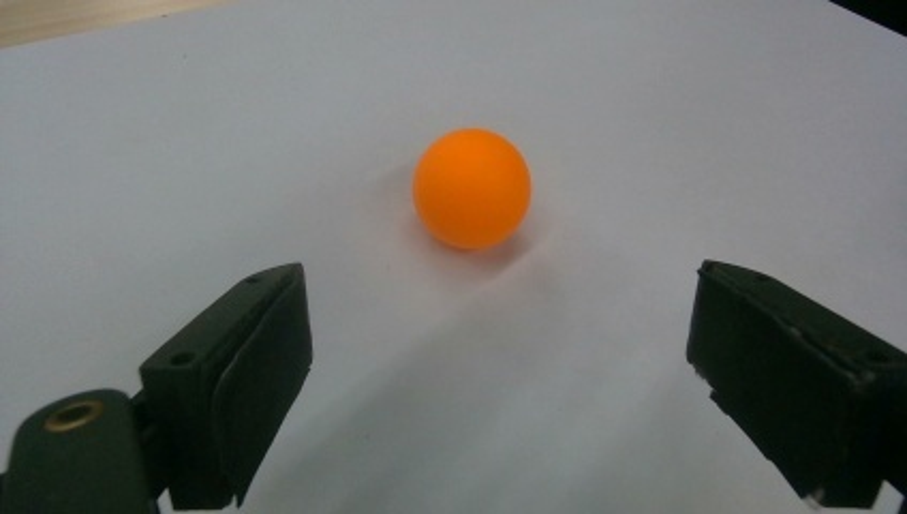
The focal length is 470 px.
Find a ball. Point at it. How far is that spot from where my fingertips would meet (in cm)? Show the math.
Where the fingertips would meet: pixel (493, 288), depth: about 11.4 cm
Ball: pixel (471, 191), depth: about 14.3 cm
Ahead = object depth - fingertip depth = 14.3 - 11.4 = 2.9 cm
Right of the fingertips: about -0.4 cm
Down from the fingertips: about -2.8 cm
Distance = sqrt(ahead^2 + right^2 + down^2) = sqrt(2.9^2 + (-0.4)^2 + (-2.8)^2) = 4.1 cm
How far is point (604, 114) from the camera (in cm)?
22.4
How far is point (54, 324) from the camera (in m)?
0.133
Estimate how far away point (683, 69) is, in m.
0.258
